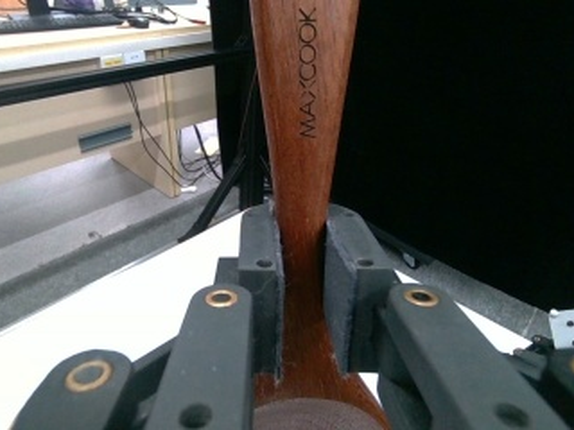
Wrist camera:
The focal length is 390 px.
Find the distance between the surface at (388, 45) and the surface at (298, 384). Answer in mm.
1021 mm
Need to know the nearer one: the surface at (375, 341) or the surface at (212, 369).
the surface at (212, 369)
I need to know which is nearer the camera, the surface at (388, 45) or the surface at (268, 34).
the surface at (268, 34)
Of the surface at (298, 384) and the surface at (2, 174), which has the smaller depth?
the surface at (298, 384)
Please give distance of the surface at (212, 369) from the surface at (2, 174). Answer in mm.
1487 mm
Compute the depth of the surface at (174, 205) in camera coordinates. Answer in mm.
1743 mm
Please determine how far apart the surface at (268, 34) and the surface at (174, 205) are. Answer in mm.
1742 mm
